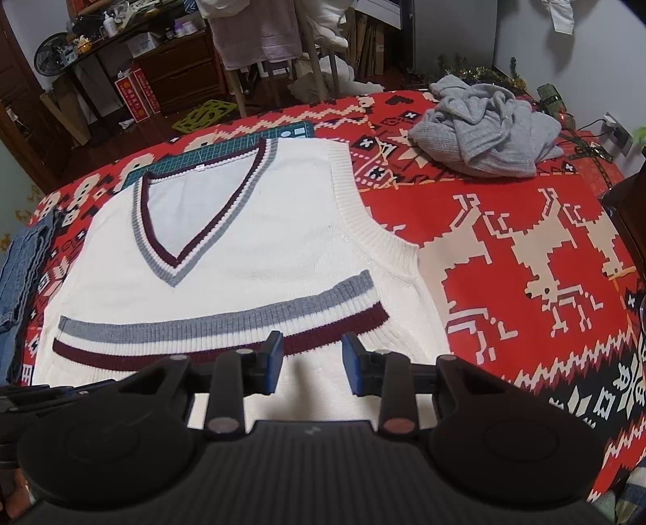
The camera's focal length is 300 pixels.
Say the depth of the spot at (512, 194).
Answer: 267 millimetres.
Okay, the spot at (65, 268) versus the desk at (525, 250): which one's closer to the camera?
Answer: The desk at (525, 250).
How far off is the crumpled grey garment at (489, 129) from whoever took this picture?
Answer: 249 millimetres.
